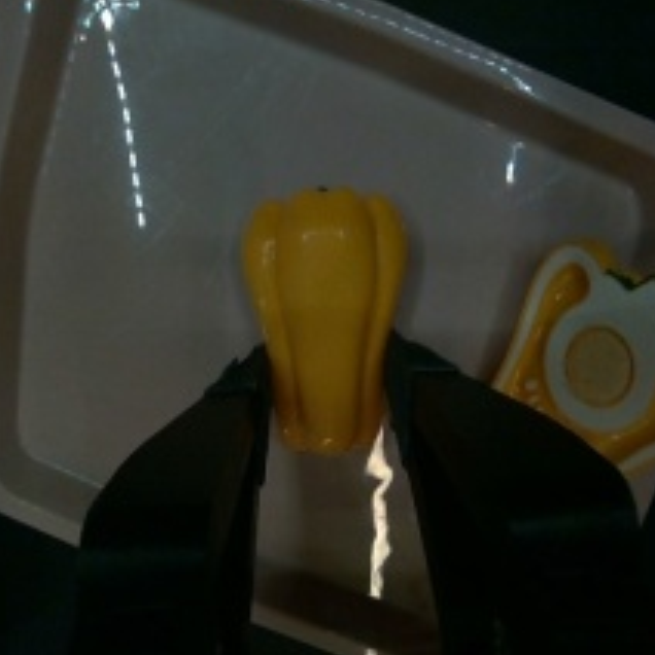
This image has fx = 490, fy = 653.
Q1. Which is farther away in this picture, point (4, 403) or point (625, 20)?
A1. It's point (4, 403).

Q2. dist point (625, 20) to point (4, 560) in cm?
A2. Around 27.3 cm.

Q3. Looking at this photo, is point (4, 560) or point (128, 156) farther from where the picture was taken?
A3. Point (4, 560) is further away.

